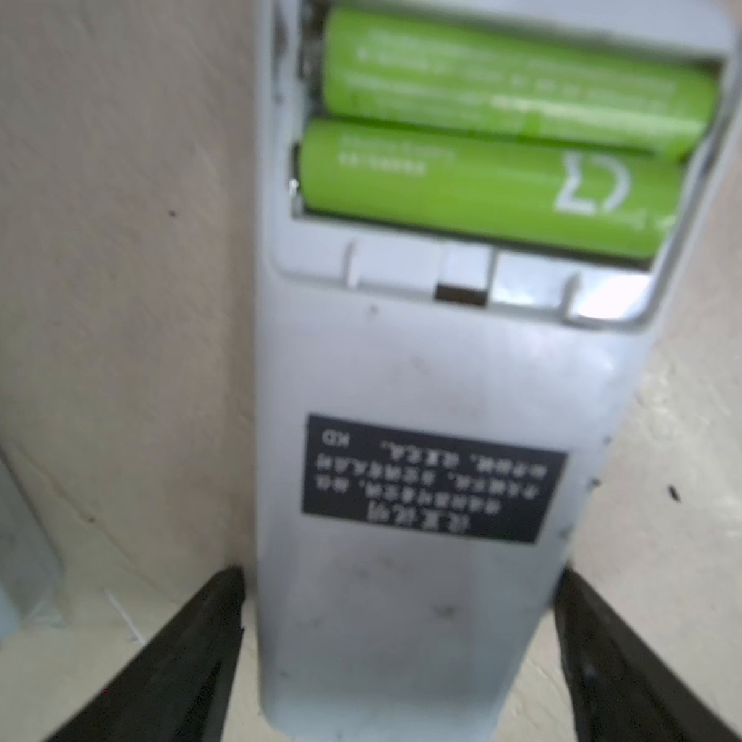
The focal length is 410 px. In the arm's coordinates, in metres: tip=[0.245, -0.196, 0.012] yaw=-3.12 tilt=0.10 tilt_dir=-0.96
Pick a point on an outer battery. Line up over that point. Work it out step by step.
Outer battery: pixel (585, 199)
Spot straight below the gripper: (391, 598)
Error right in the picture ≈ 0.023 m
Error up in the picture ≈ 0.081 m
Picture right, in the arm's axes = (cos(yaw), sin(yaw)) = (cos(-3.12), sin(-3.12)) = (-1.000, -0.022)
Picture up, in the arm's axes = (-sin(yaw), cos(yaw)) = (0.022, -1.000)
Move = error right * picture right + error up * picture up = 0.023 * (-1.000, -0.022) + 0.081 * (0.022, -1.000) = (-0.021, -0.082) m
New position = tip + move = (0.245, -0.196) + (-0.021, -0.082) = (0.224, -0.278) m
Length of the move = sqrt((-0.021)^2 + (-0.082)^2) = 0.085 m
Lined up before moving (within 0.02 m)? 0.085 >= 0.02, so no
